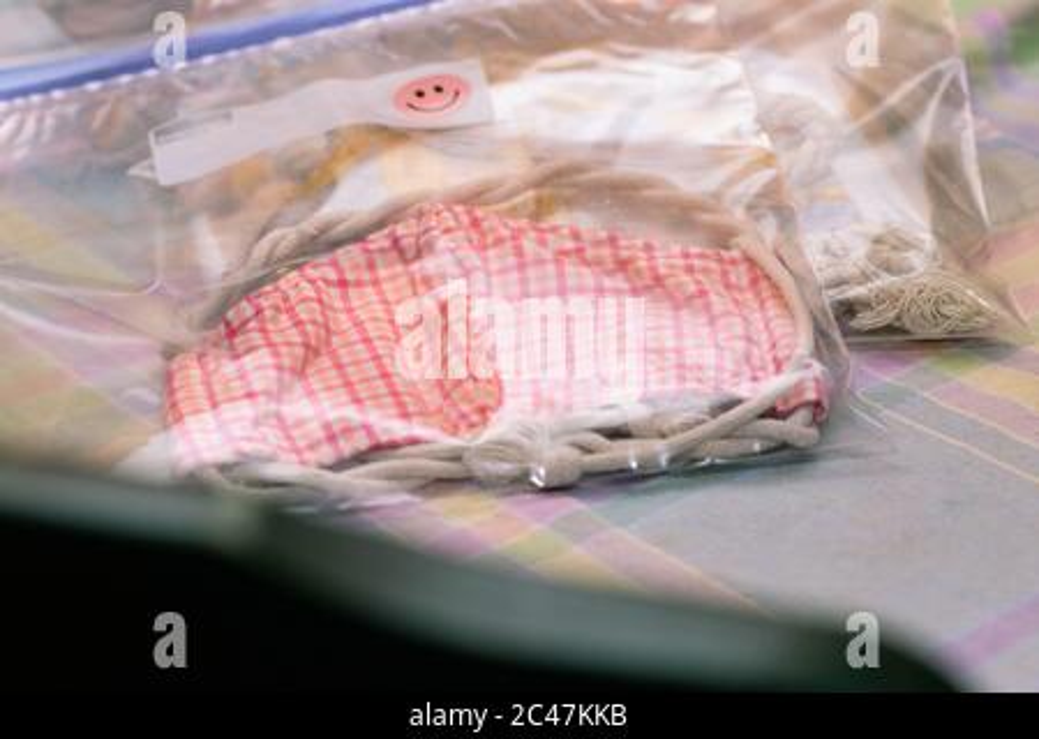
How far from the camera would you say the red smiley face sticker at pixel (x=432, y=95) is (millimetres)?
767 millimetres.
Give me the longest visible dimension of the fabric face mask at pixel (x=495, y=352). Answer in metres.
0.182 metres.
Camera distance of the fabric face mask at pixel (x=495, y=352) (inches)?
26.8 inches.
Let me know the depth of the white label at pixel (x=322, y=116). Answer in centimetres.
76.0 centimetres.
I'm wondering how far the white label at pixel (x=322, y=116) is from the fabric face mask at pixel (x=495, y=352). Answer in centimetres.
12.3 centimetres.
